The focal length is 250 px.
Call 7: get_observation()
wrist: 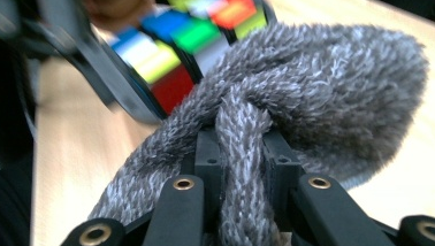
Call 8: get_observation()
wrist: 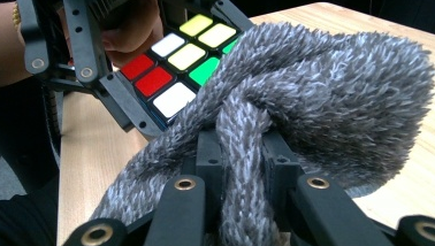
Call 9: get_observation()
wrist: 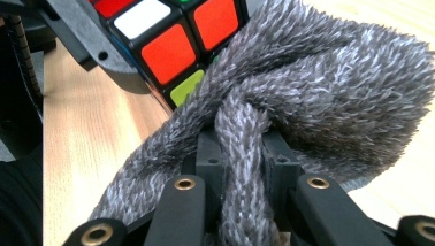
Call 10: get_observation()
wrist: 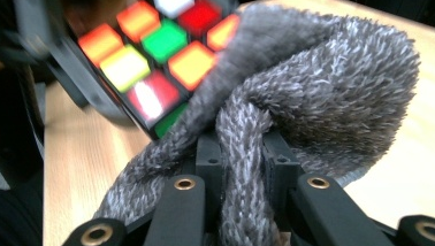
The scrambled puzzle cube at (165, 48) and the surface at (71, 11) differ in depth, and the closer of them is the scrambled puzzle cube at (165, 48).
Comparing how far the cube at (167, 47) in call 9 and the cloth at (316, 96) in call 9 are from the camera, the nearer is the cloth.
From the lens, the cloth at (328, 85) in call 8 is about 0.077 metres away.
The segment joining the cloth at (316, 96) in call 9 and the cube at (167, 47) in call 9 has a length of 0.068 metres.
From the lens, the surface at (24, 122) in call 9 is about 0.374 metres away.
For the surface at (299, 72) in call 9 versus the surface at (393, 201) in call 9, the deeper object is the surface at (393, 201) in call 9.
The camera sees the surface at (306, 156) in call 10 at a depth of 0.096 metres.
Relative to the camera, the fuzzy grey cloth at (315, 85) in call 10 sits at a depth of 0.078 metres.
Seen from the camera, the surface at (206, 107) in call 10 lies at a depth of 0.084 metres.
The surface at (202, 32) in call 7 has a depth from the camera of 0.096 metres.
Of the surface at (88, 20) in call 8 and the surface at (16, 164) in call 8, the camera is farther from the surface at (16, 164) in call 8.
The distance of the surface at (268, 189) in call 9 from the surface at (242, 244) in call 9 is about 0.017 metres.
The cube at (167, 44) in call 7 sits 0.097 metres from the camera.
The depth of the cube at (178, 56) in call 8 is 0.118 metres.
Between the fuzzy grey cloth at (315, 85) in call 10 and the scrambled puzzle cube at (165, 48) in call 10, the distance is 0.057 metres.
